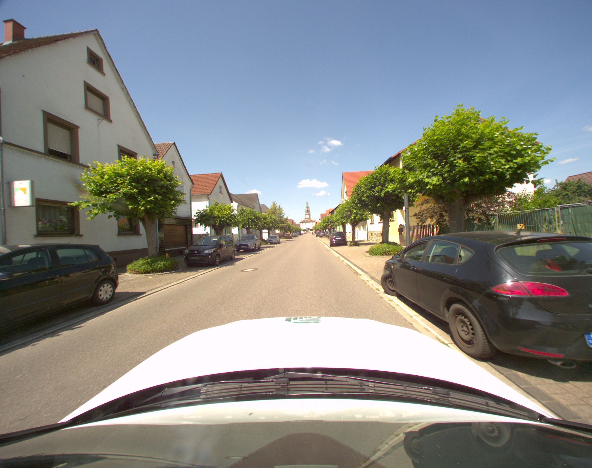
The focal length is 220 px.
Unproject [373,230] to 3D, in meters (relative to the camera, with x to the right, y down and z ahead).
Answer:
(8.75, -0.31, 26.22)

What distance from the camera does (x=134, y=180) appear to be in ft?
29.2

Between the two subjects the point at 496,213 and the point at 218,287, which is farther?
the point at 496,213

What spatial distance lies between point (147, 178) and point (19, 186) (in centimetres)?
384

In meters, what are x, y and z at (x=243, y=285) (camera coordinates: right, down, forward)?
(-1.76, 1.60, 6.82)

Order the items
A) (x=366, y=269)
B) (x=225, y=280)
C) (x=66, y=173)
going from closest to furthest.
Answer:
(x=225, y=280) < (x=366, y=269) < (x=66, y=173)

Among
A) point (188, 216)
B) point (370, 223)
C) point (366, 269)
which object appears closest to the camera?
point (366, 269)

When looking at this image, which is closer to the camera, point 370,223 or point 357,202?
point 357,202

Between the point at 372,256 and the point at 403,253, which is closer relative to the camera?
the point at 403,253

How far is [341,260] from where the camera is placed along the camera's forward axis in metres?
12.4

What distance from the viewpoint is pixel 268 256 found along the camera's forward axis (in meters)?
16.0

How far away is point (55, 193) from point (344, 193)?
136ft

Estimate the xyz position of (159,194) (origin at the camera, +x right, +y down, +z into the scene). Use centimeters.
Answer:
(-630, -170, 994)

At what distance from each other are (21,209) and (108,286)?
6.26 metres

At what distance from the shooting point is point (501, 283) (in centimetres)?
234

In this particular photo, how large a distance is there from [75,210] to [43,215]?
1.03m

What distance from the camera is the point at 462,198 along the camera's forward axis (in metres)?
6.34

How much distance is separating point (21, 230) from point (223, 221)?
9.67m

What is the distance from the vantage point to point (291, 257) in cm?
1372

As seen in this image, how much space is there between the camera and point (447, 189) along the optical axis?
557cm

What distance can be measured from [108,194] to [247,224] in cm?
1546

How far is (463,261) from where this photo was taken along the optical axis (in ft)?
9.28

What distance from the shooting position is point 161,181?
9.79 meters
